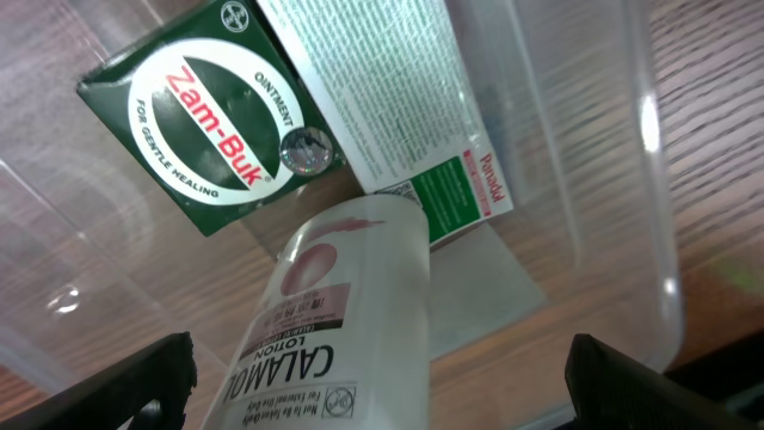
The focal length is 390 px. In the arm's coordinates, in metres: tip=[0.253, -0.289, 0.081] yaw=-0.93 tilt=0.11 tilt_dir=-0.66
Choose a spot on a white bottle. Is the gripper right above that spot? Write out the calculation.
White bottle: pixel (330, 369)
Where the gripper would land: (378, 353)
Gap right in the picture: about -0.011 m
Gap up in the picture: about 0.005 m (as if seen from straight overhead; perspective puts the point's pixel below the landing spot)
Picture right, in the arm's axes = (cos(yaw), sin(yaw)) = (cos(-0.93), sin(-0.93)) = (0.598, -0.802)
Picture up, in the arm's axes = (-sin(yaw), cos(yaw)) = (0.802, 0.598)
Move = gap right * picture right + gap up * picture up = -0.011 * (0.598, -0.802) + 0.005 * (0.802, 0.598) = (-0.003, 0.012) m
Target = tip + move = (0.253, -0.289) + (-0.003, 0.012) = (0.250, -0.277) m
Distance to move = sqrt((-0.003)^2 + 0.012^2) = 0.012 m
Lined up (within 0.02 m)? 0.012 < 0.02, so yes
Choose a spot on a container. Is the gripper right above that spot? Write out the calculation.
Container: pixel (117, 280)
Where the gripper would land: (378, 353)
Gap right in the picture: about -0.114 m
Gap up in the picture: about -0.035 m (as if seen from straight overhead; perspective puts the point's pixel above the landing spot)
Picture right, in the arm's axes = (cos(yaw), sin(yaw)) = (cos(-0.93), sin(-0.93)) = (0.598, -0.802)
Picture up, in the arm's axes = (-sin(yaw), cos(yaw)) = (0.802, 0.598)
Move = gap right * picture right + gap up * picture up = -0.114 * (0.598, -0.802) + (-0.035) * (0.802, 0.598) = (-0.096, 0.070) m
Target = tip + move = (0.253, -0.289) + (-0.096, 0.070) = (0.157, -0.219) m
Distance to move = sqrt((-0.096)^2 + 0.070^2) = 0.119 m
Lined up (within 0.02 m)? 0.119 >= 0.02, so no
